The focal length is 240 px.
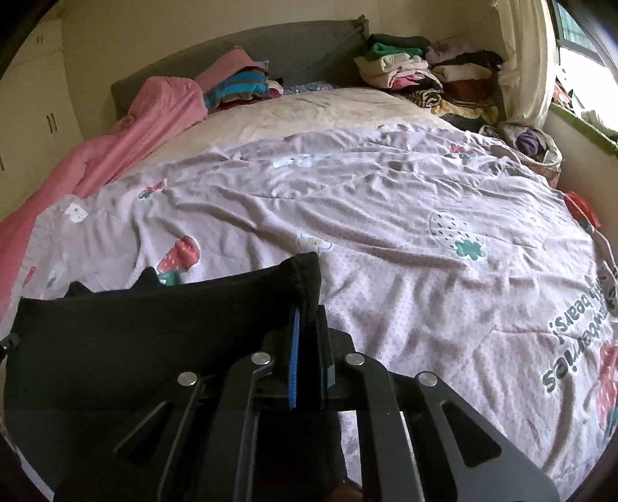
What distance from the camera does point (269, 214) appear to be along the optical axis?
0.808ft

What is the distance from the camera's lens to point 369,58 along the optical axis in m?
1.107

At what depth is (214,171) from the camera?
0.371 m

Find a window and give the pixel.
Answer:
(583,50)

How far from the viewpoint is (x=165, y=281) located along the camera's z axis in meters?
0.195

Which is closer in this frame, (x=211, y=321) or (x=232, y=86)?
(x=211, y=321)

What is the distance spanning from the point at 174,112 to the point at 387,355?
48.39 inches

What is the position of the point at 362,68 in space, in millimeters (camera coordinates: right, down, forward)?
(379, -1277, 1228)

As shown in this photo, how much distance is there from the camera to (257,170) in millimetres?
344

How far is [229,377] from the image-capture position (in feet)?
0.206

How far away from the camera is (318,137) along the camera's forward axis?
0.387 meters

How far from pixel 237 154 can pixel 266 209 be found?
22.1 cm

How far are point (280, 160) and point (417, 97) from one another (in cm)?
116.1

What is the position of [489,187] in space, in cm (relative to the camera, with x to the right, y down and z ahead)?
(26.3, -9.6, 25.8)

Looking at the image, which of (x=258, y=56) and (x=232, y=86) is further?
(x=258, y=56)

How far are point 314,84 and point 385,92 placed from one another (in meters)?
0.483

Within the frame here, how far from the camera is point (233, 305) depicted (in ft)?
0.458

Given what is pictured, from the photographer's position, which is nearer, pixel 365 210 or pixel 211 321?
pixel 211 321
